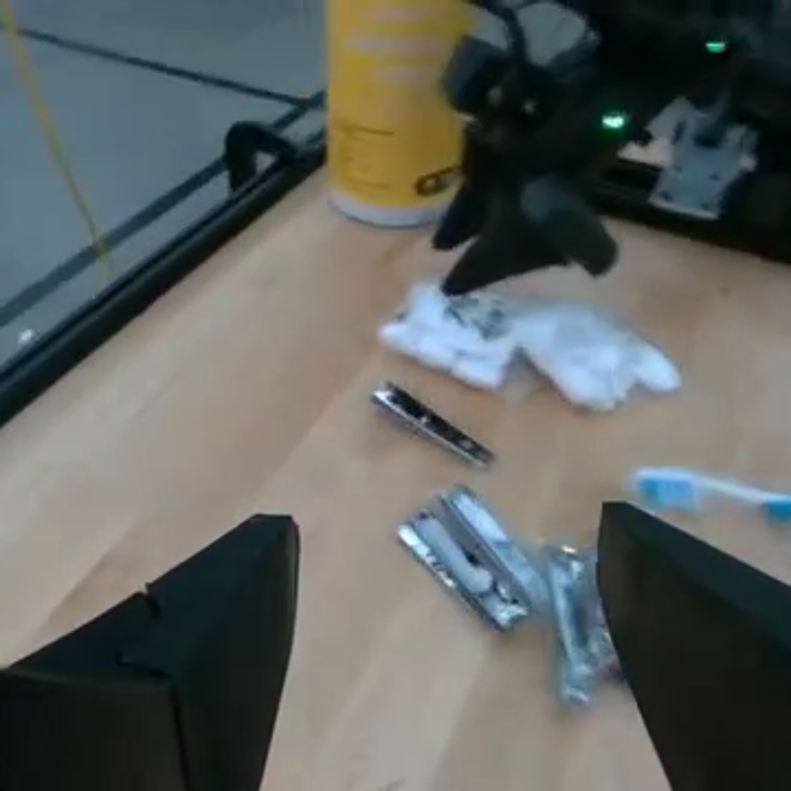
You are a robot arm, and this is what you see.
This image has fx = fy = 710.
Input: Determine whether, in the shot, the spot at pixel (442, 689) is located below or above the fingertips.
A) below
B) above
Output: A)
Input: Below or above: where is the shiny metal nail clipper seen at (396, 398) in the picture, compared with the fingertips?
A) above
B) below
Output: A)
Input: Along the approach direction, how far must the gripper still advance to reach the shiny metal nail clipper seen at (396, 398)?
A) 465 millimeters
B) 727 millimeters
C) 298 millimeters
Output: C)
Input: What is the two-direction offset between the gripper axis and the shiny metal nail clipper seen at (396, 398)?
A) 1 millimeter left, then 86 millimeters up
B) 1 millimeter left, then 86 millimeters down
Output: B)
